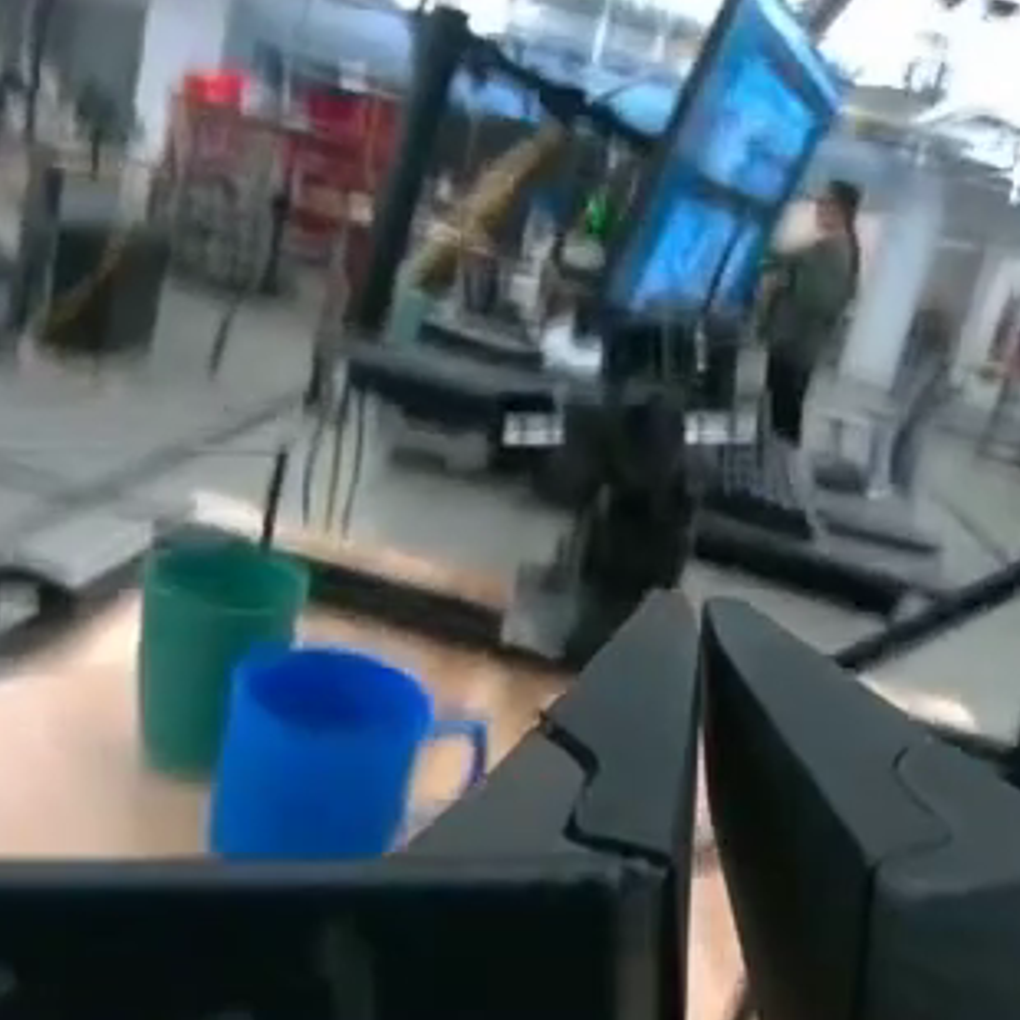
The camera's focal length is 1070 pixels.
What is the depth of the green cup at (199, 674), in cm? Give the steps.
Actual span ≈ 11.9 cm
Opposite edges: (171, 773), (238, 539)
Span in the image = √((238 - 171)² + (773 - 539)²) = 243 px
Distance from the camera = focal length · actual span / span in the image = 1070 · 11.9 / 243 = 52.4 cm
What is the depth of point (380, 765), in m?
0.447
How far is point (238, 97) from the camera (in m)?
5.076
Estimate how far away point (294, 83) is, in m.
5.086
